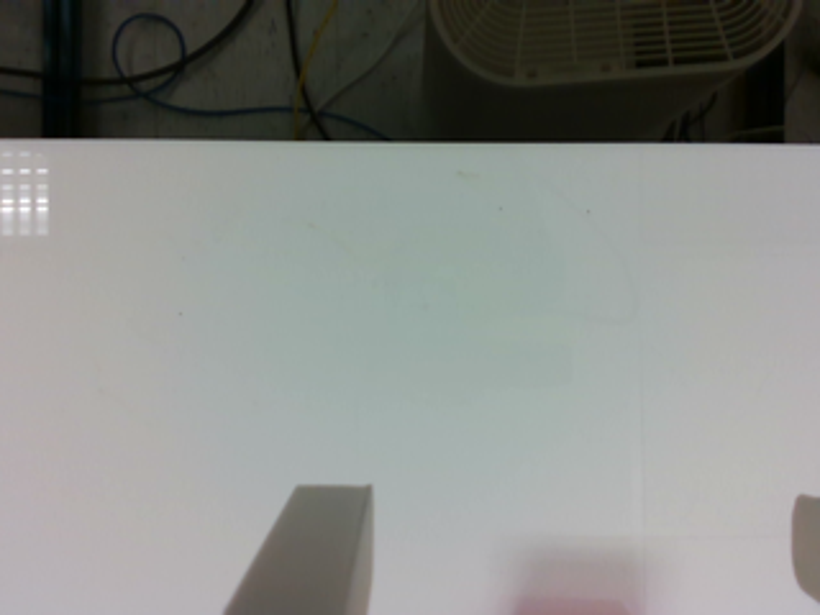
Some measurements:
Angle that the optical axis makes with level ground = 88°
